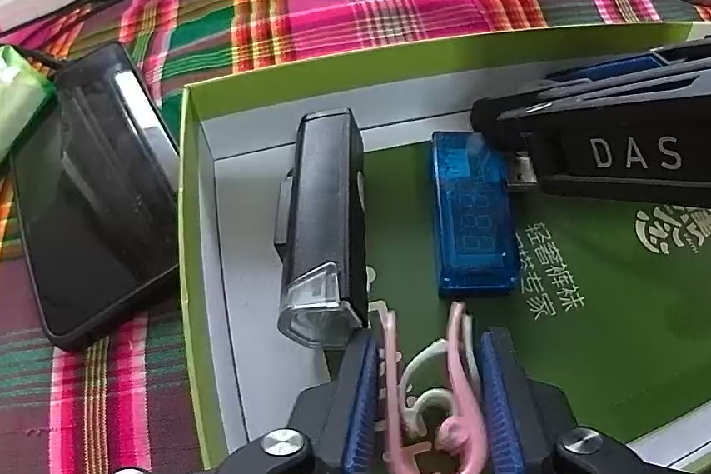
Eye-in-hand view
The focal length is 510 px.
Prompt: In terms of the image's left and right, which way does the black bike light at [321, 218] go to reach the black phone at [93, 187]?
Response: left

Prompt: Moving the black phone at [93, 187] toward the shallow green box at [693, 311]: is that a move to the left or to the right in this view?
Response: right

Prompt: To place the blue USB meter at [472, 216] at the shallow green box at [693, 311], would a person move it down or up in the picture?
Response: down

Prompt: If the robot picked up the shallow green box at [693, 311], which horizontal direction would it need to carry it to reach the blue USB meter at [472, 216]?
Response: left

Prompt: On the screen, to get to the shallow green box at [693, 311], which vertical direction does the black bike light at [321, 218] need to take?
Response: down

